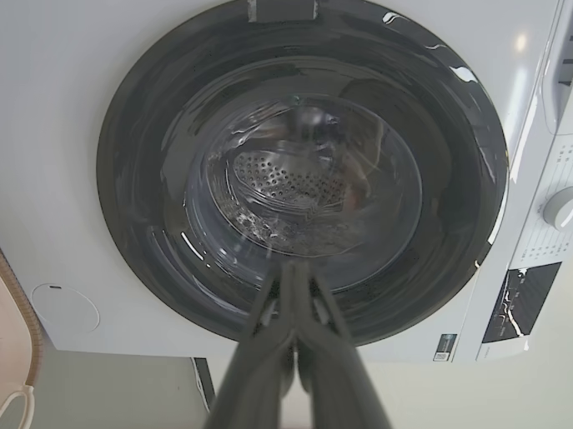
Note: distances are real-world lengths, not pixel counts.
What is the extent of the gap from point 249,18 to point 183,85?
110 mm

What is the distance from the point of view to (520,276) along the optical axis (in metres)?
0.675

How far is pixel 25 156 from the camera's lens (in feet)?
1.912

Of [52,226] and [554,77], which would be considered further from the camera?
[52,226]

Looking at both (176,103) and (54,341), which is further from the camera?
(54,341)

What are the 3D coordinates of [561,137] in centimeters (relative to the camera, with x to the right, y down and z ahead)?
(36.9, -10.3, 54.3)

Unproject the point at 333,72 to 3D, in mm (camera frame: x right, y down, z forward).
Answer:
(53, -162, 478)

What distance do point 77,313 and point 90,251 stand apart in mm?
145

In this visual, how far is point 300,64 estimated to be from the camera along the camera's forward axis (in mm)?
480

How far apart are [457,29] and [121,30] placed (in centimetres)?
39.0

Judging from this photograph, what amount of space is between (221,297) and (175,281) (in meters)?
0.077

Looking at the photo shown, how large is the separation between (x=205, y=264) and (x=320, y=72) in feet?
1.104

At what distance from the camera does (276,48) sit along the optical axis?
46.9 centimetres

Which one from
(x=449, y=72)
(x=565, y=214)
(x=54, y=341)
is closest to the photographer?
(x=449, y=72)

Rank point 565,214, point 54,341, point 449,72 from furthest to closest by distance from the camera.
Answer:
point 54,341 > point 565,214 > point 449,72

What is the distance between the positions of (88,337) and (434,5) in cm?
74.4

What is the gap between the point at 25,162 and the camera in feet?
1.927

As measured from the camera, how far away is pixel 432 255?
1.923 ft

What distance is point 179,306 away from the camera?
64.0 cm

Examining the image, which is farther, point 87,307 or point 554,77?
point 87,307

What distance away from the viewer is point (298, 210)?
2.109 feet

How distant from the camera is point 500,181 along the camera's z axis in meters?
0.536

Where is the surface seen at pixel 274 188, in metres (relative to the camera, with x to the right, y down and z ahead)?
(-0.018, -0.039, 0.629)
